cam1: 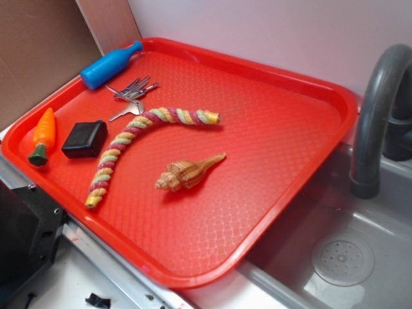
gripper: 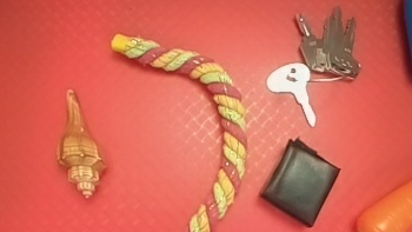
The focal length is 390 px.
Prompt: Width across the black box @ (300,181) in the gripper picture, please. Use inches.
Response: 1.6

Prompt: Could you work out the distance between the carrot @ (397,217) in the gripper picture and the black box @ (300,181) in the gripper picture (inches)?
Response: 2.8

